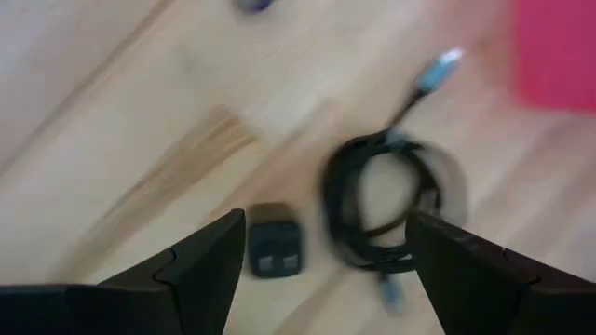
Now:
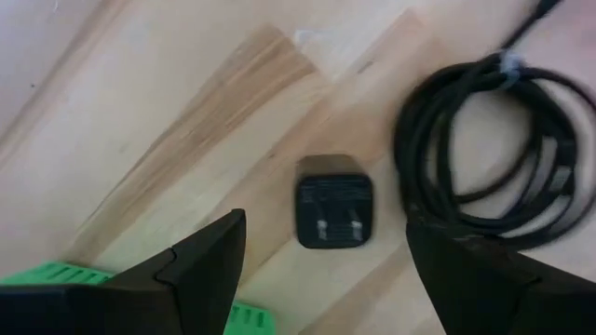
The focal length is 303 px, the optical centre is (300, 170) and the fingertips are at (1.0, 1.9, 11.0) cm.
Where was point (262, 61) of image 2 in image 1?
[216, 133]
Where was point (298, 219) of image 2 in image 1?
[251, 254]
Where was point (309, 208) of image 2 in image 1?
[259, 247]
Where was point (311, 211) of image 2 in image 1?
[261, 249]
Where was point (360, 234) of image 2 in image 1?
[297, 264]
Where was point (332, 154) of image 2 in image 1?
[274, 203]
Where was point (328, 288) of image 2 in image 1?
[276, 312]
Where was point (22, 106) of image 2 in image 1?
out of view
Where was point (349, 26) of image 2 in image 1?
[283, 108]
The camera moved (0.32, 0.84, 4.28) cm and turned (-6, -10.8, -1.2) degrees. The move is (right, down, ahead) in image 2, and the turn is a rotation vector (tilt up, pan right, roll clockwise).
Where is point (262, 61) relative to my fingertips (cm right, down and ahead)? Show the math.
In image 1: (216, 133)
Lens distortion: small
With the camera's turn undone = (216, 133) rotated by (6, 10.8, 1.2) degrees = (275, 101)
Parallax in y = 101 − 61 = 40 px
Pixels from centre = 101 − 170 = -69 px
Depth = (focal length × move down − pixels from centre × move ahead) / parallax = (303 × 0.84 − (-69) × 4.28) / 40 = (254.52 − (-295.32)) / 40 = 549.84 / 40 = 13.7 cm
Right of the camera = (x − centre x) × depth / focal length = (262 − 300) × 13.7 / 303 = -1.7 cm
Down from the camera = (y − centre y) × depth / focal length = (61 − 170) × 13.7 / 303 = -4.9 cm
From the fingertips = (right, down, depth) − fingertips = (-1.7, -4.9, 13.7) − (1.0, 1.9, 11.0) = (-2.7, -6.8, 2.7) cm
If I closed now, would that point be between the fingertips? no
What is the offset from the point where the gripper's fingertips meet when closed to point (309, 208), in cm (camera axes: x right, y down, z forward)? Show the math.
In image 1: (259, 247)
Lens distortion: small
With the camera's turn undone = (259, 247) rotated by (6, 10.8, 1.2) degrees = (315, 213)
Parallax in x = 315 − 309 = 6 px, too small to triangulate
Estimated depth ≈ 11.8 cm
Right of the camera = (x − centre x) × depth / focal length = (309 − 300) × 11.8 / 303 = 0.4 cm
Down from the camera = (y − centre y) × depth / focal length = (208 − 170) × 11.8 / 303 = 1.5 cm
From the fingertips = (right, down, depth) − fingertips = (0.4, 1.5, 11.8) − (1.0, 1.9, 11.0) = (-0.6, -0.4, 0.8) cm
If I closed now, would that point be between the fingertips? maybe
